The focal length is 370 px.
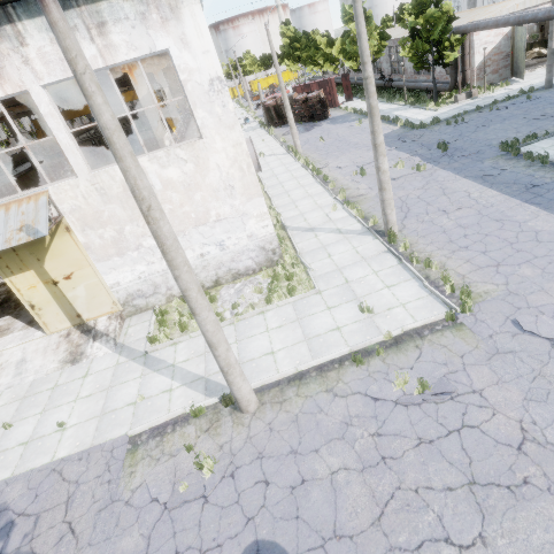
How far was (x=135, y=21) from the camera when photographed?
10.2 meters

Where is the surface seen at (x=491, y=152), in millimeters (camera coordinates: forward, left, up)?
(18033, -11121, 6475)

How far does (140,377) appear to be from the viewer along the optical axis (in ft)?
37.7

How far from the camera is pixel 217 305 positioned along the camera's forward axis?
1358 centimetres

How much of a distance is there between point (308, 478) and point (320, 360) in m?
2.94

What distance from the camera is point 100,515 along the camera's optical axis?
8.18 m

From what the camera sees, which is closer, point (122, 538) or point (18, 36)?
point (122, 538)

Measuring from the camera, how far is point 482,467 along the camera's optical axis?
21.4 feet

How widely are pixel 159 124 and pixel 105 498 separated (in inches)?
519

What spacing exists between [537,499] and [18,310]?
764 inches

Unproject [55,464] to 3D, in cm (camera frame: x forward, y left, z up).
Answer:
(970, 541, -460)

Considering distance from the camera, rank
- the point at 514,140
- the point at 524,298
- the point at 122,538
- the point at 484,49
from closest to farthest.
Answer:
the point at 122,538 < the point at 524,298 < the point at 514,140 < the point at 484,49

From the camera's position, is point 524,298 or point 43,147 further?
point 43,147

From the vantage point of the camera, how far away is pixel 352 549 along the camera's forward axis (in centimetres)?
619

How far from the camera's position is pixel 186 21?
34.0 ft

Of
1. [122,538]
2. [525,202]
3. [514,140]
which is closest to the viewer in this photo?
[122,538]

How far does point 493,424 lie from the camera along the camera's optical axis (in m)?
7.05

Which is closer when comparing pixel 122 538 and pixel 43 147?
pixel 122 538

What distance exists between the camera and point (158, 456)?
8.94 metres

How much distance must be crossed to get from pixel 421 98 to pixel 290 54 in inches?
1467

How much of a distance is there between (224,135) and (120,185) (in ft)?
12.5

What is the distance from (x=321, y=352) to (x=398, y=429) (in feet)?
9.81

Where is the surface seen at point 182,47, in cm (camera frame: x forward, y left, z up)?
(1065, 274, 672)
